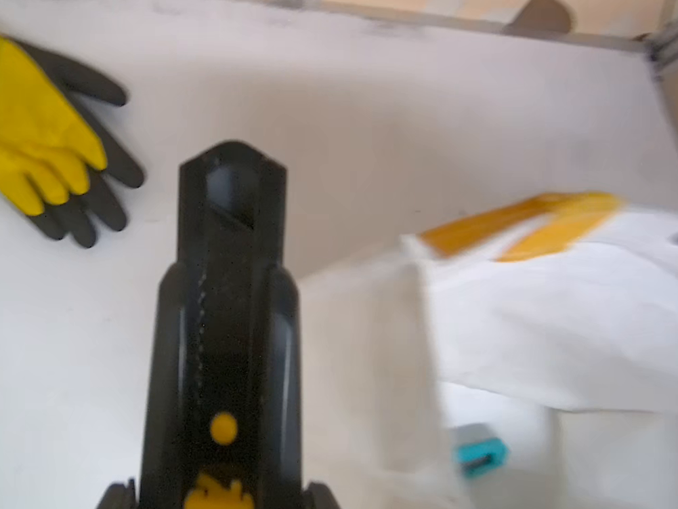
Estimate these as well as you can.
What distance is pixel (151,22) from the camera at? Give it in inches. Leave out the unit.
15.7
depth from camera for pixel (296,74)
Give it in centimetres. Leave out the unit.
45.4
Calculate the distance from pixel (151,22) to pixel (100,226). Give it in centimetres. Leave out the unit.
20.0
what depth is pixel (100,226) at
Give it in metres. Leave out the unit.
0.327
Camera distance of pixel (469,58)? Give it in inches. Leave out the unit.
22.1
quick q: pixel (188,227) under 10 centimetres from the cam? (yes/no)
yes
